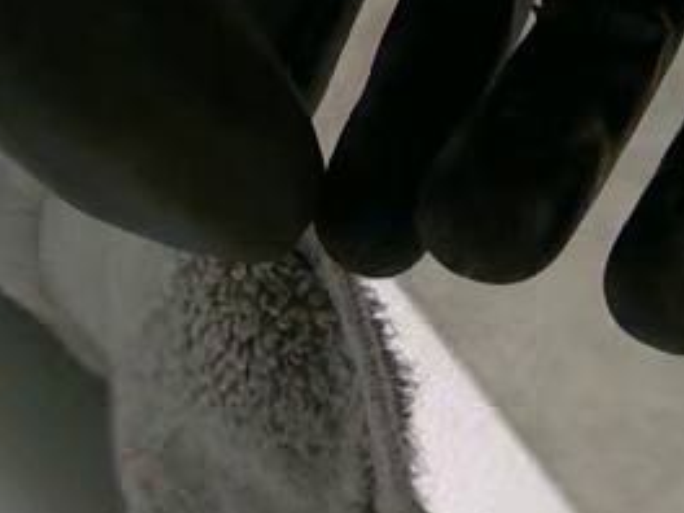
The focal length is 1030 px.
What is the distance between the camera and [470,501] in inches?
24.33

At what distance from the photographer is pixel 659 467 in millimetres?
678

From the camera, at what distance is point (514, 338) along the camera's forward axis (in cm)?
72.0

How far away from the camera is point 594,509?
2.291 ft

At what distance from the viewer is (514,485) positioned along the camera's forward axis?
0.67 m

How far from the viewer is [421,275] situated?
750 millimetres

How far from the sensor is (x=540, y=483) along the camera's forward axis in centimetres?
70.0
